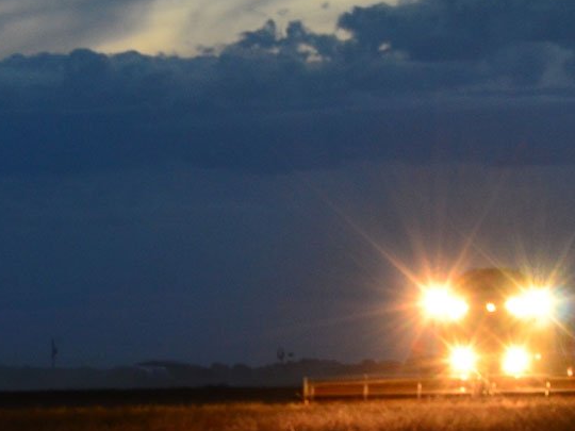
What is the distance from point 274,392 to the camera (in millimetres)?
74657

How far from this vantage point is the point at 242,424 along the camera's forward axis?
141 feet

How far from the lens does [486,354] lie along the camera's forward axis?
211 feet

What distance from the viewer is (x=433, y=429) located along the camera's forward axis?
36.2 m

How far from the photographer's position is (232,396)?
70.5m

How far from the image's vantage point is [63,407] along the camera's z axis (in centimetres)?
5987

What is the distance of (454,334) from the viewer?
65108mm

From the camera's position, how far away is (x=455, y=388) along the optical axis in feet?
200

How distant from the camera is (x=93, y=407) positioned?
2290 inches
